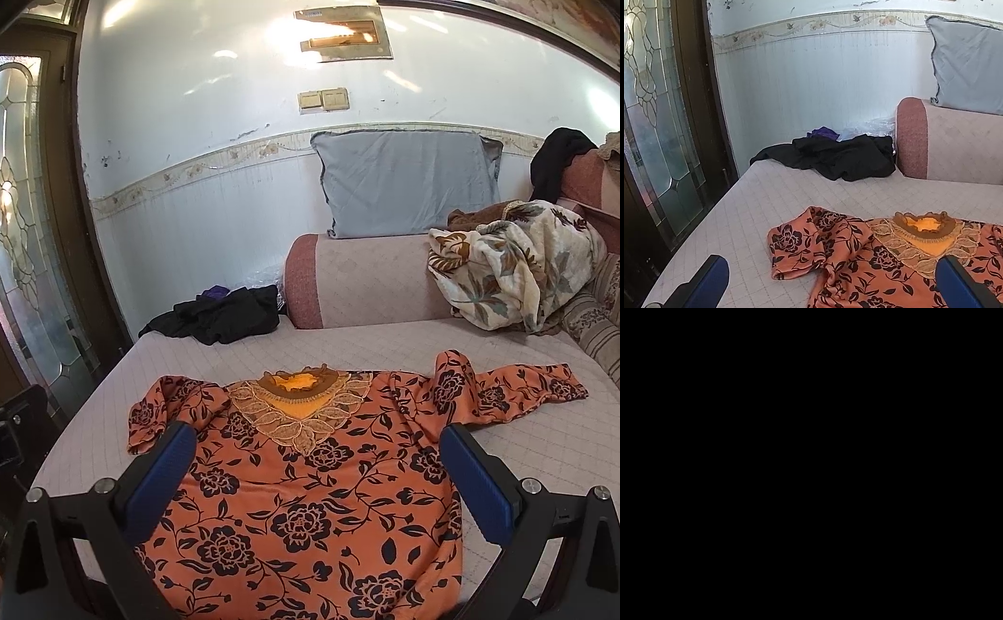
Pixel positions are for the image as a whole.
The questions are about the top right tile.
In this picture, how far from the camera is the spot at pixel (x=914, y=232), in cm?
49
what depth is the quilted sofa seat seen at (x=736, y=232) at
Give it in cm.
57
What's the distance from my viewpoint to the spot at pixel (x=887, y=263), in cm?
42
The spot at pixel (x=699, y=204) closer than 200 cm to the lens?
yes
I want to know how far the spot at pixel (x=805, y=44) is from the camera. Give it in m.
0.99
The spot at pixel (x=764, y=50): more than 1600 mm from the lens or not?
no
